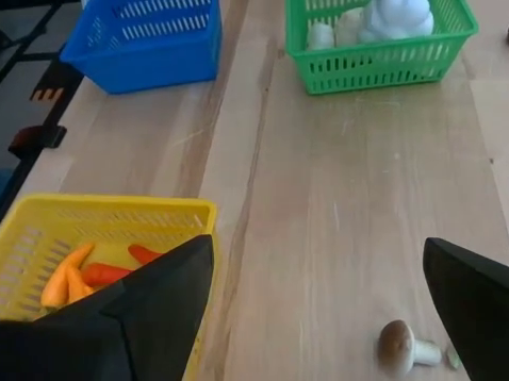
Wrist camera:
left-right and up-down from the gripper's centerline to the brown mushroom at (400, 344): 0.051 metres to the right, then 0.090 metres down
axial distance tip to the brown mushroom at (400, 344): 0.052 metres
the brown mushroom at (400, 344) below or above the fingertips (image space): below
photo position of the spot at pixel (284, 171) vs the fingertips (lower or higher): higher
